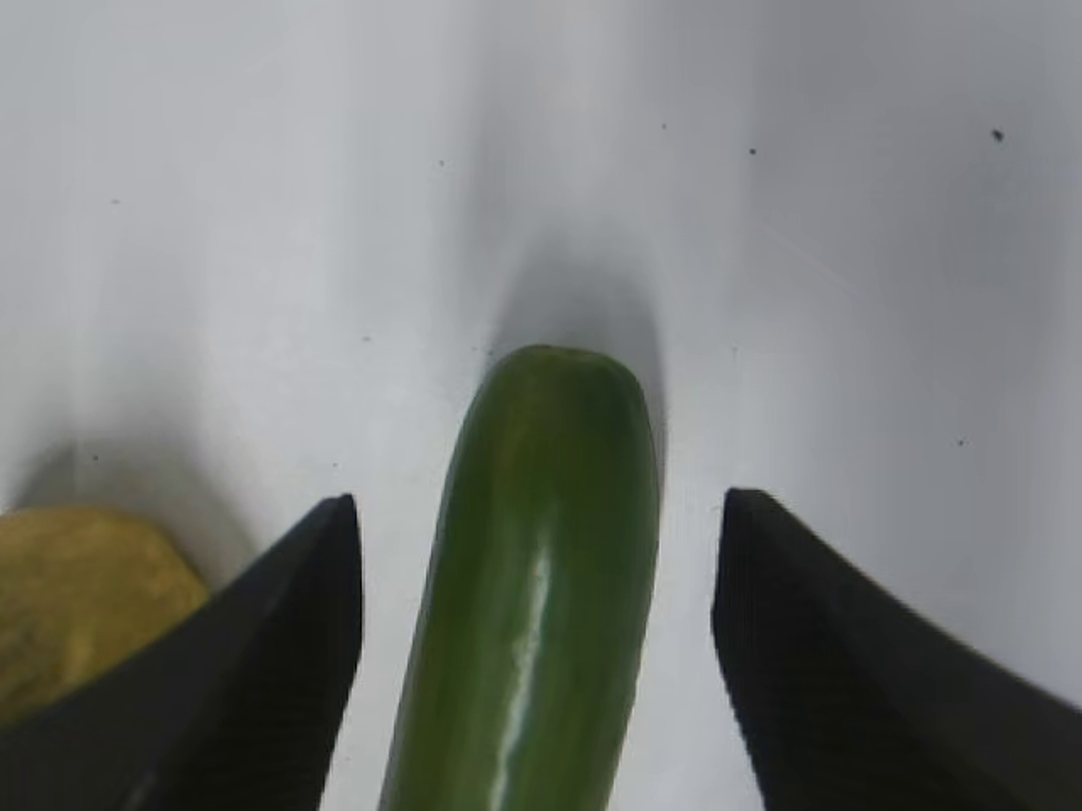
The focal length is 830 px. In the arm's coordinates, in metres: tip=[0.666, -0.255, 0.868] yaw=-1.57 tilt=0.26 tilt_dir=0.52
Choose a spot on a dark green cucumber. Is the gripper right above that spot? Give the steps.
Dark green cucumber: pixel (538, 590)
Spot straight below the gripper: (555, 484)
Gap right in the image ≈ -0.003 m
Gap up in the image ≈ -0.019 m
Image right, in the arm's axes = (cos(yaw), sin(yaw)) = (cos(-1.57), sin(-1.57)) = (0.001, -1.000)
Image up, in the arm's axes = (-sin(yaw), cos(yaw)) = (1.000, 0.001)
Move = gap right × image right + gap up × image up = -0.003 × (0.001, -1.000) + (-0.019) × (1.000, 0.001) = (-0.019, 0.003) m
New position = tip + move = (0.666, -0.255) + (-0.019, 0.003) = (0.647, -0.252) m
Length of the move = √((-0.019)² + 0.003²) = 0.019 m
Lined up (within 0.02 m)? 0.019 < 0.02, so yes
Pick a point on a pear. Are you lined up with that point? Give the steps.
Pear: pixel (78, 602)
Spot straight below the gripper: (555, 484)
Gap right in the image ≈ -0.090 m
Gap up in the image ≈ -0.024 m
Image right, in the arm's axes = (cos(yaw), sin(yaw)) = (cos(-1.57), sin(-1.57)) = (0.001, -1.000)
Image up, in the arm's axes = (-sin(yaw), cos(yaw)) = (1.000, 0.001)
Move = gap right × image right + gap up × image up = -0.090 × (0.001, -1.000) + (-0.024) × (1.000, 0.001) = (-0.024, 0.090) m
New position = tip + move = (0.666, -0.255) + (-0.024, 0.090) = (0.642, -0.165) m
Length of the move = √((-0.024)² + 0.090²) = 0.093 m
Lined up (within 0.02 m)? 0.093 ≥ 0.02, so no
